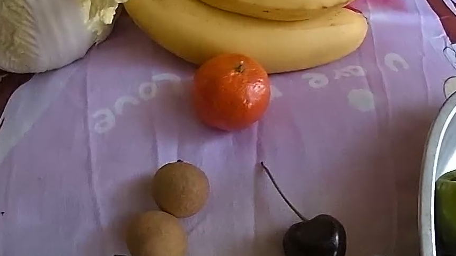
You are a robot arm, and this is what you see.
The tangerine near [230, 86] vs the small round brown fruit near [180, 184]: smaller in real life is the small round brown fruit.
In the photo, the dark cherry near [313, 244] appears, relative to the tangerine near [230, 86], more to the right.
The answer for where the dark cherry near [313, 244] is vertically in the image relative to the small round brown fruit near [180, 184] is down.
The small round brown fruit near [180, 184] is the target; the vertical direction the tangerine near [230, 86] needs to travel in the image is down.
The dark cherry near [313, 244] sits, compared with the small round brown fruit near [180, 184], to the right in the photo.
